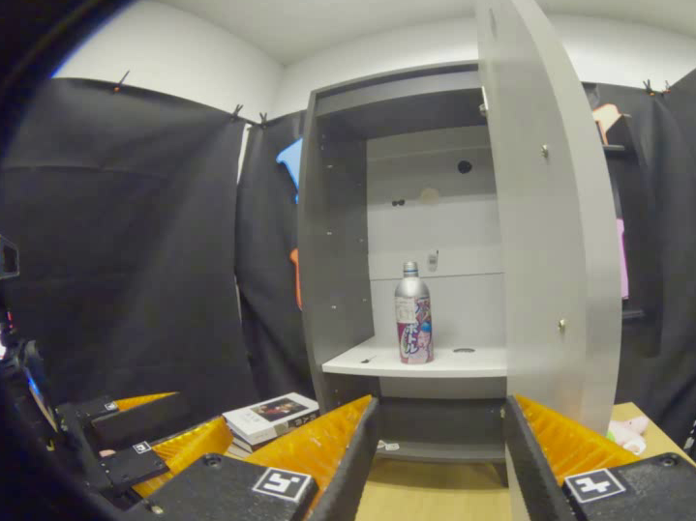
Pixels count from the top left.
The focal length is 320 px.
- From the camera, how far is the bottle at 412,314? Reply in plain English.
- Around 51.5 centimetres.
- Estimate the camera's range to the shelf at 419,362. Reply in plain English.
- It's about 52.1 centimetres away.
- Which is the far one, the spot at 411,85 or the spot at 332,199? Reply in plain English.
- Probably the spot at 332,199.
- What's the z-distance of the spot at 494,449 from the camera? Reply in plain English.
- Roughly 43.2 centimetres.
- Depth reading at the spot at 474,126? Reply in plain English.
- I'd say 69.3 centimetres.
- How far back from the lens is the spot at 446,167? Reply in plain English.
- Maybe 72.7 centimetres.
